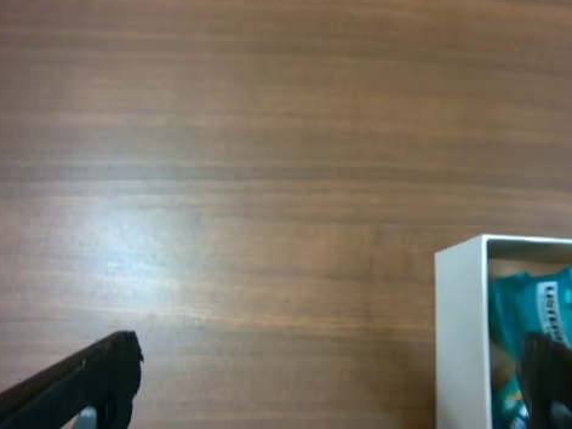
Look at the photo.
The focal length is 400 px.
1. how far forward along the tool axis is the teal bottle at 561,303 relative to the finger tips
Answer in cm.
13.4 centimetres
2. Left/right offset of the box at 474,255 with respect to the end effector, in cm?
right by 10.4 centimetres
3. Horizontal alignment with the teal bottle at 561,303 requires moving which way, left or right?
right
4. How much distance separates the camera from the box at 474,255, in cm?
28.5 centimetres
